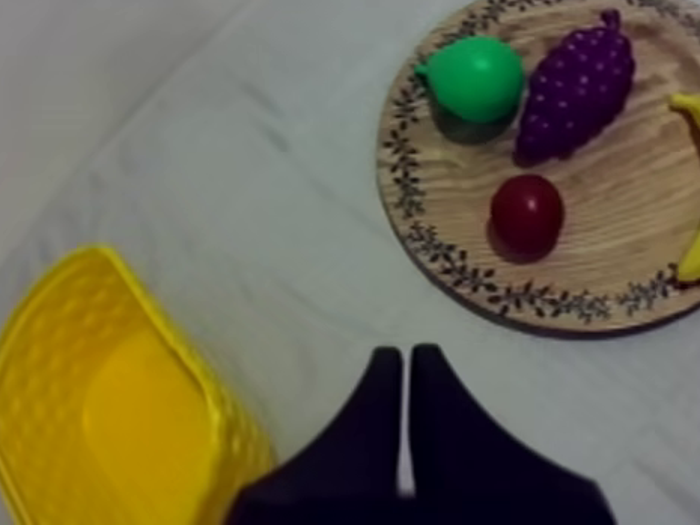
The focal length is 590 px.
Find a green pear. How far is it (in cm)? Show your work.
Pixel: (474, 80)
Edge pixels: (452, 43), (504, 117)
Size in pixels = √((504 − 452)² + (117 − 43)²) = 90 px
Real size ≈ 6.8 cm
Depth = focal length × real size / size in pixels = 590 × 6.8 / 90 = 44.6 cm
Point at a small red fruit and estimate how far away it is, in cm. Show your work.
Pixel: (527, 214)
Edge pixels: (490, 218), (563, 218)
Size in pixels = 563 − 490 = 73 px
Real size ≈ 4.9 cm
Depth = focal length × real size / size in pixels = 590 × 4.9 / 73 = 39.6 cm
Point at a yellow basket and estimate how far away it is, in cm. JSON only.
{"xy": [110, 411], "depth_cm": 45.0}
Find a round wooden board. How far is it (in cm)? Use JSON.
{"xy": [622, 185], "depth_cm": 39.7}
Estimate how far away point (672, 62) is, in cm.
42.1
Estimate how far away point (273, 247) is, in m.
0.47
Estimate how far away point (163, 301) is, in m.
0.48
